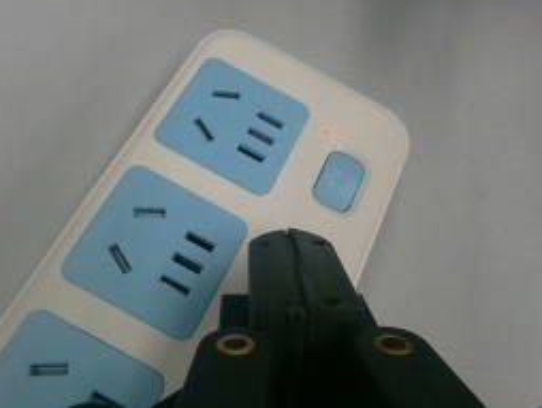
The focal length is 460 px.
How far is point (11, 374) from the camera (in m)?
0.097
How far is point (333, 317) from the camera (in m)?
0.075
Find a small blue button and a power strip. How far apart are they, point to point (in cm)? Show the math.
Small blue button: pixel (338, 180), depth ≈ 12.8 cm
Power strip: pixel (263, 150), depth ≈ 12.6 cm
Offset in the image plane ≈ 2.2 cm
Depth offset = 12.8 − 12.6 = 0.2 cm
Total distance = √(offset in the image plane² + depth offset²) = √(2.2² + 0.2²) = 2.2 cm
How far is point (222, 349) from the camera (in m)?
0.068
